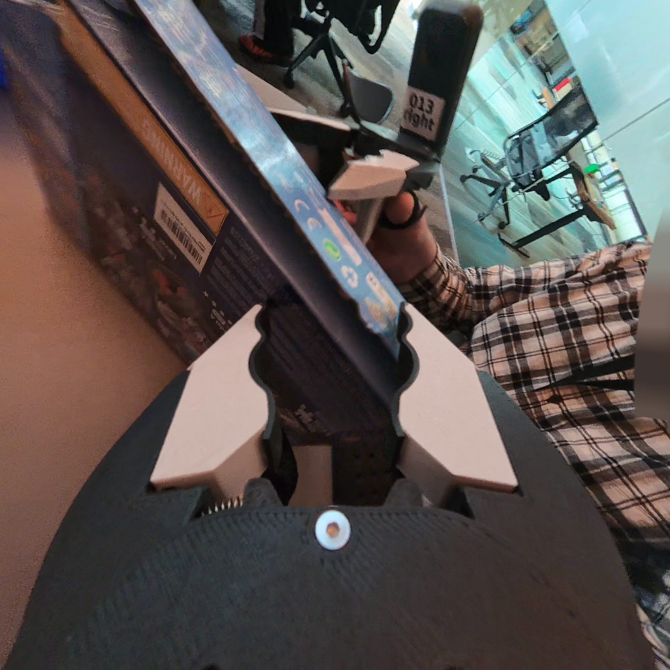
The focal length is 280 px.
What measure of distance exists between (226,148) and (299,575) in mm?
151

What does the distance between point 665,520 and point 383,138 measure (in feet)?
1.480

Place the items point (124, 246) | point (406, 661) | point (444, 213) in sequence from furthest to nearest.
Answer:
point (444, 213) > point (124, 246) > point (406, 661)

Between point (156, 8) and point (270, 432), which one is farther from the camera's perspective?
point (156, 8)

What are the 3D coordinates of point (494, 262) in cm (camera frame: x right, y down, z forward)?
(142.4, -64.4, 251.2)

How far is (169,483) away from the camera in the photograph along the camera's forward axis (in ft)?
0.198

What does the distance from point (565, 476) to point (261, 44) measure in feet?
7.075

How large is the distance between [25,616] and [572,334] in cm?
50.5

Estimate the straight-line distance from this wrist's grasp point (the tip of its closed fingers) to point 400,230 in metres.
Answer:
0.170

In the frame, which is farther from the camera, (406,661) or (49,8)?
(49,8)

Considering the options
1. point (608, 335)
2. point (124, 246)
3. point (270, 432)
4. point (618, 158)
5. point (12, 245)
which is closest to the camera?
point (270, 432)

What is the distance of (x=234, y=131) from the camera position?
0.388 ft

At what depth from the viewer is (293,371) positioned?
0.164 metres

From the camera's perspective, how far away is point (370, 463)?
1.192ft

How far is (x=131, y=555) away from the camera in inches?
1.94

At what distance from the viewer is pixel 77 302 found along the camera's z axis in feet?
0.859

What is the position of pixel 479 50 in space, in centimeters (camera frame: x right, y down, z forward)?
(174.3, -342.4, 337.8)

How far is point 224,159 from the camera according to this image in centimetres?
12.2

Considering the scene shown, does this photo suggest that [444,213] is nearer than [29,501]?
No

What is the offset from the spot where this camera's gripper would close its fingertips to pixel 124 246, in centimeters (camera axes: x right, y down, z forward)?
(-15.5, -5.0, 5.4)

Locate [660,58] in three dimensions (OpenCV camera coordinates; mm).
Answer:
(1562, -1330, 1350)

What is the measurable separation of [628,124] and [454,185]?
1.206m

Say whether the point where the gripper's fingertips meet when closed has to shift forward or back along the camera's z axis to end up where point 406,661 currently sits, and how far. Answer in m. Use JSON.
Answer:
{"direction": "back", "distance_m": 0.115}

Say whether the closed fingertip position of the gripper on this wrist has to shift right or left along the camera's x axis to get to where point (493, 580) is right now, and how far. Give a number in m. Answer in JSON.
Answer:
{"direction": "right", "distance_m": 0.024}

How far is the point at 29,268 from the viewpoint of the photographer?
0.820 feet

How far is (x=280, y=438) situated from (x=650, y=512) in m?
0.424

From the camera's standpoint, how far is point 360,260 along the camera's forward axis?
0.142 metres
